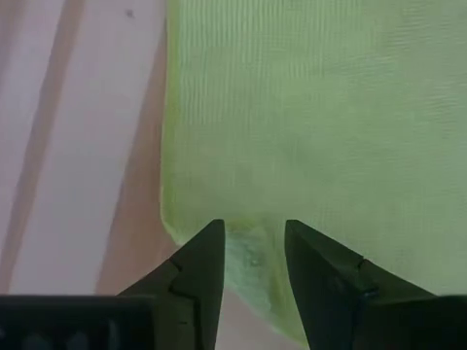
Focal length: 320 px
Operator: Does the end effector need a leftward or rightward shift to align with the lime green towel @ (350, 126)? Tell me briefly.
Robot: The lime green towel @ (350, 126) is positioned to the gripper's right.
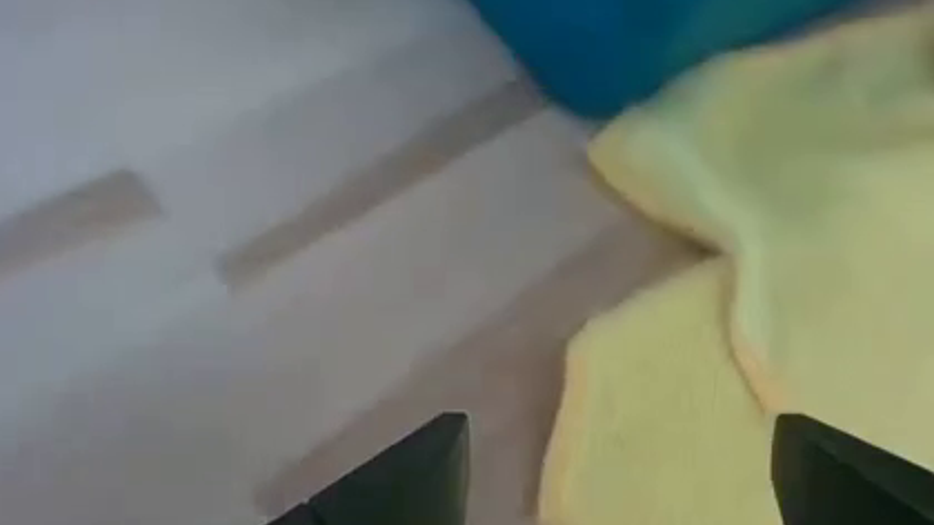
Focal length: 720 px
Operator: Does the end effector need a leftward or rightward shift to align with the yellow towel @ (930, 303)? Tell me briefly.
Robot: The yellow towel @ (930, 303) is positioned to the gripper's right.
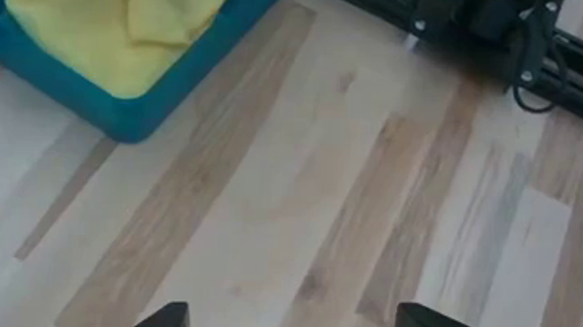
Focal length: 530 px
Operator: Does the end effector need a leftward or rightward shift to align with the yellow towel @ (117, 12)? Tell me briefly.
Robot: The yellow towel @ (117, 12) is positioned to the gripper's left.
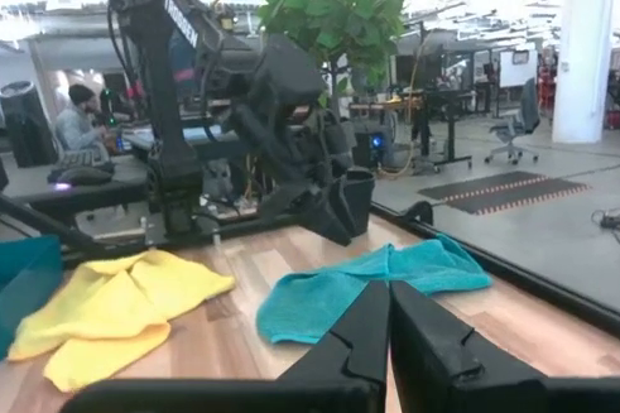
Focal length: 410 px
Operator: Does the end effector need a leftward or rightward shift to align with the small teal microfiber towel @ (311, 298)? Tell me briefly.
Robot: The small teal microfiber towel @ (311, 298) is positioned to the gripper's left.
